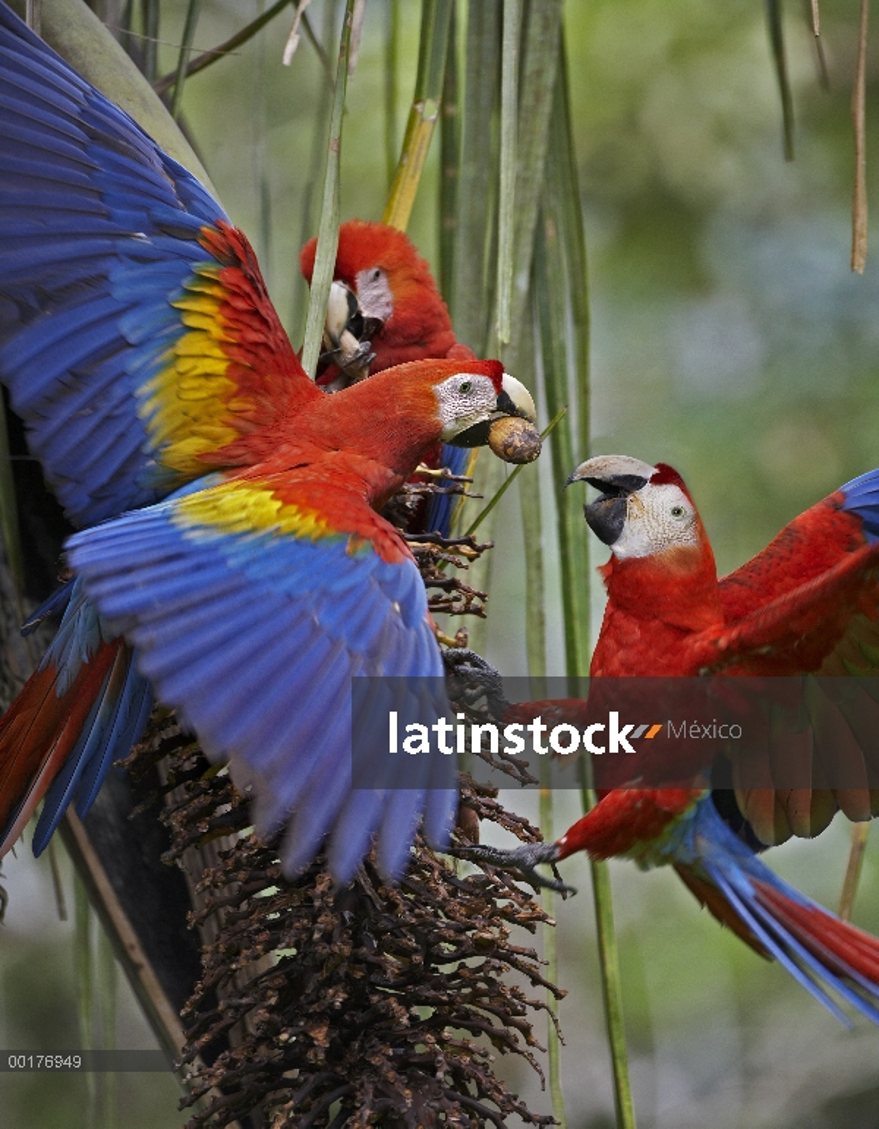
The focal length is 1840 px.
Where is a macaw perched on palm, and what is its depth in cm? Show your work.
Location: (387, 328)
Edges: (352, 220), (449, 530)
Size in pixels = sqrt((449 - 352)^2 + (530 - 220)^2) = 325 px
True size: about 24.0 cm
Distance from the camera = focal length * true size / size in pixels = 1840 * 24.0 / 325 = 135.9 cm
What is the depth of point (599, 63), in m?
1.789
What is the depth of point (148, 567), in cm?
81.2
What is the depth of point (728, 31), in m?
1.804
